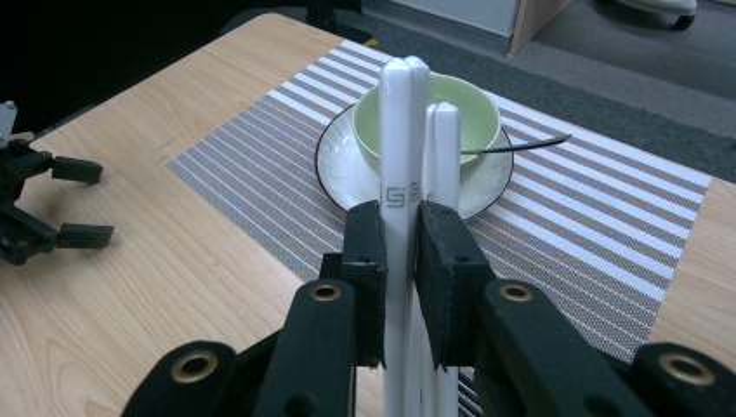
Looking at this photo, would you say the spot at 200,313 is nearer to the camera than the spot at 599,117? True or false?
True

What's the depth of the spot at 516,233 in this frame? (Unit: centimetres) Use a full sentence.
From the lens, the spot at 516,233 is about 32.2 cm away.

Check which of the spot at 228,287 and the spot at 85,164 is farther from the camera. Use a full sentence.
In this photo, of the spot at 228,287 and the spot at 85,164, the more distant one is the spot at 85,164.

